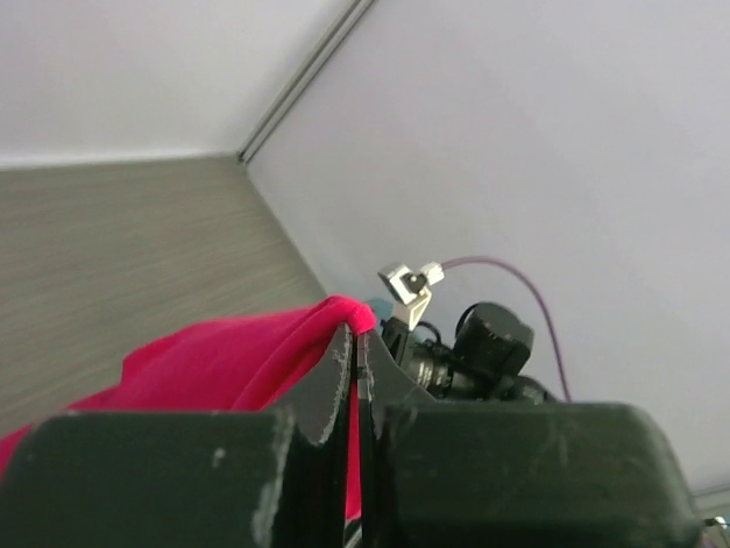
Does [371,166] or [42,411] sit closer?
[42,411]

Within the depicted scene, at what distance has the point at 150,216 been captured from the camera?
29.49 inches

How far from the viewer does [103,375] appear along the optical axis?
574mm

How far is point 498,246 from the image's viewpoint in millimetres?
805

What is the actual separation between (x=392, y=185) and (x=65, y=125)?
536 mm

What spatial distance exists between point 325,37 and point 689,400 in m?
0.88

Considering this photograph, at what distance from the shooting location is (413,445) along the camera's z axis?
3.3cm

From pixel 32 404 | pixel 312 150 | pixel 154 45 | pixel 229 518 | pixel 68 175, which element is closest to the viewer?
pixel 229 518

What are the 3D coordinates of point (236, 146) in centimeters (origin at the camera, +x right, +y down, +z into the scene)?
(-27.9, -28.0, 99.7)

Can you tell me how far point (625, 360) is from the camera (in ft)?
2.45

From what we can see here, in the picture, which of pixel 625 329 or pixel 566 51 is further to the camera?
pixel 625 329

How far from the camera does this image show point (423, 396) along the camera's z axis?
8.5cm

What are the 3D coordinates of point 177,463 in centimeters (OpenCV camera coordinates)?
(-1.3, 1.3, 3.1)

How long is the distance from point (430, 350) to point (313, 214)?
1.884ft

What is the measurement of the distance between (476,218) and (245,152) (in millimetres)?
531

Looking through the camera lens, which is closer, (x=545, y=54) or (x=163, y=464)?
(x=163, y=464)

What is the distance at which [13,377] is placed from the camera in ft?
1.67

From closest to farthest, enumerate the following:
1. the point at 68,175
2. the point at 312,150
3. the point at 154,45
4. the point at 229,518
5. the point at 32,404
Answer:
1. the point at 229,518
2. the point at 32,404
3. the point at 154,45
4. the point at 68,175
5. the point at 312,150

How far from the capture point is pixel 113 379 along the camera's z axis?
579 millimetres

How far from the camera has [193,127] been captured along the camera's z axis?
84.9cm

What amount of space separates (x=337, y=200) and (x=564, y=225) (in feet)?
1.45

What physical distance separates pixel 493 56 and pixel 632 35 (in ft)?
0.64

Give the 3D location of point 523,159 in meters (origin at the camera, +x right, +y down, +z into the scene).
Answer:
(0.260, -0.188, 0.748)
